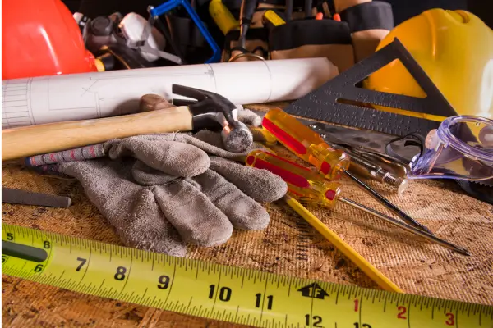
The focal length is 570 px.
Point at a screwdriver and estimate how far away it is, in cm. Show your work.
Position in the image: (326, 191)
Opposite edges: (247, 155), (467, 255)
Apparent span = √((467 − 247)² + (255 − 155)²) = 242 px
True span ≈ 19.3 cm
Distance from the camera = focal length × true span / apparent span = 570 × 19.3 / 242 = 45.5 cm
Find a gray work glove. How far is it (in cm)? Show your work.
Position in the image: (172, 189)
Opposite edges: (29, 160), (280, 197)
Apparent span = √((280 − 29)² + (197 − 160)²) = 254 px
True span ≈ 19.8 cm
Distance from the camera = focal length × true span / apparent span = 570 × 19.8 / 254 = 44.4 cm
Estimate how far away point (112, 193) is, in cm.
44.0
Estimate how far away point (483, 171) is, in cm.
48.5
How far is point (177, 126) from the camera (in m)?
0.518
